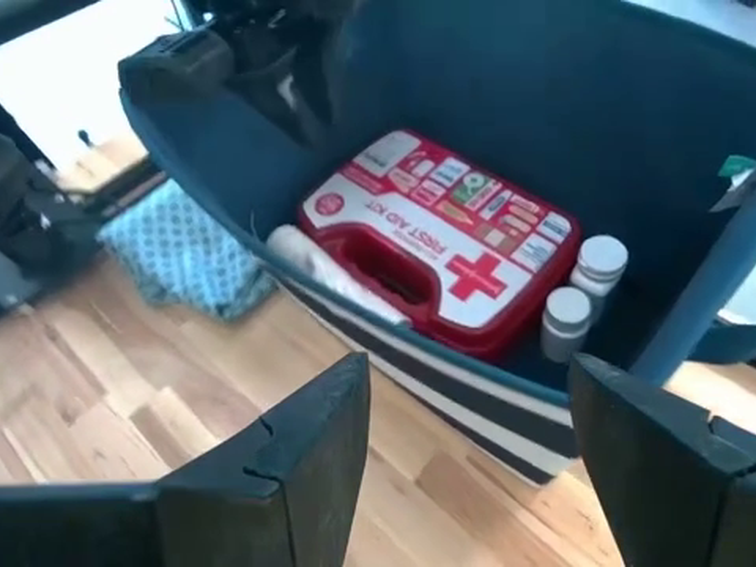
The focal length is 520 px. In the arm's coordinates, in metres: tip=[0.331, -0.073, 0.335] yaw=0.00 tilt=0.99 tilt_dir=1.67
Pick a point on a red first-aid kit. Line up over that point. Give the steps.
Red first-aid kit: pixel (443, 237)
Spot straight below the gripper: below the picture
Error right in the picture ≈ -0.037 m
Error up in the picture ≈ 0.261 m
Picture right, in the arm's axes = (cos(yaw), sin(yaw)) = (cos(0.00), sin(0.00)) = (1.000, 0.000)
Picture up, in the arm's axes = (-sin(yaw), cos(yaw)) = (0.000, 1.000)
Move = error right × picture right + error up × picture up = -0.037 × (1.000, 0.000) + 0.261 × (0.000, 1.000) = (-0.037, 0.261) m
Goal = tip + move = (0.331, -0.073) + (-0.037, 0.261) = (0.294, 0.188) m
Distance to move = √((-0.037)² + 0.261²) = 0.264 m
Lined up before the move (within 0.02 m)? 0.264 ≥ 0.02, so no
